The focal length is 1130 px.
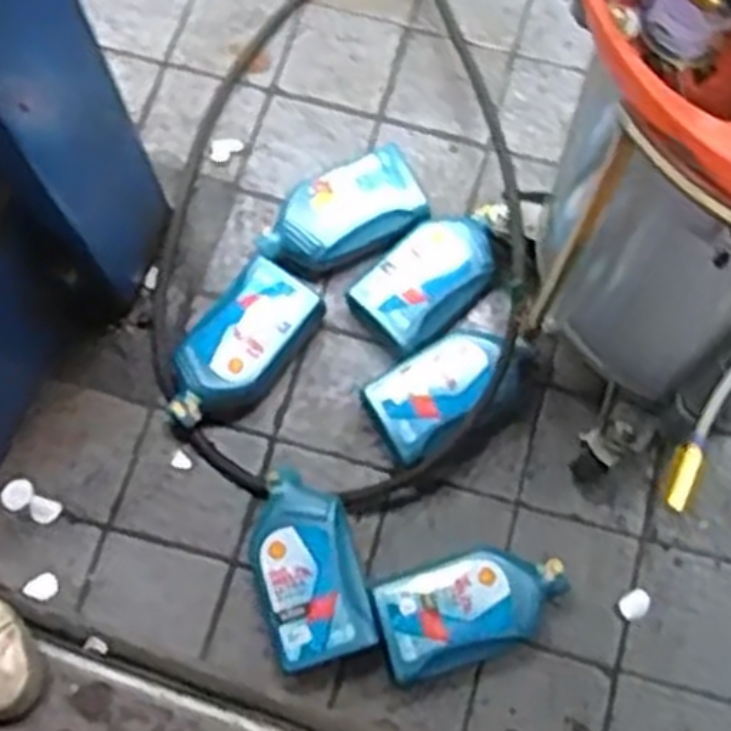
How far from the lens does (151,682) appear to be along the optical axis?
1.221 metres

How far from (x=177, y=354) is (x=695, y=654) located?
2.275ft

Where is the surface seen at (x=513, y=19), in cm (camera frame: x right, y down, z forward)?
(21.2, -49.5, 155.5)

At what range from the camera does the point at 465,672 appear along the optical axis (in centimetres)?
131.7

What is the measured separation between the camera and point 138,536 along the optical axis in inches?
54.15

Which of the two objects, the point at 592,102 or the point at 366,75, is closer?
the point at 592,102

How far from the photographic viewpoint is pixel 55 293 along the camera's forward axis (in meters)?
1.341

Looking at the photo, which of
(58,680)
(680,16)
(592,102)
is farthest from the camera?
(592,102)

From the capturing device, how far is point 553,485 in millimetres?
1364

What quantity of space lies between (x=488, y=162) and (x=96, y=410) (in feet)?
1.926

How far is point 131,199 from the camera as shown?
1349mm

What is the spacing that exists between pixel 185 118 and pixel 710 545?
0.869m

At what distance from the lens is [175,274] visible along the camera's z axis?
1.473 m

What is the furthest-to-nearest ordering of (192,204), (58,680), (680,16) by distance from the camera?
(192,204)
(58,680)
(680,16)

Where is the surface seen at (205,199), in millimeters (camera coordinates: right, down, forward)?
(-211, -221, 1493)

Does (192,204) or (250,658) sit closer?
(250,658)

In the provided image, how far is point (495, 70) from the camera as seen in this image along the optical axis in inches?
60.98

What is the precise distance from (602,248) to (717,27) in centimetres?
61.0

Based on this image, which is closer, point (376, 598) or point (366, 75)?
point (376, 598)

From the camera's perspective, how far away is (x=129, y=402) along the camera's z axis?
1.417 meters

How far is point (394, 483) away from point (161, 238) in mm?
445

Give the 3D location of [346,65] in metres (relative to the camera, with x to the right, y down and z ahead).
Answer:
(-0.028, -0.422, 1.550)

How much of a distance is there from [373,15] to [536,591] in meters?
0.820
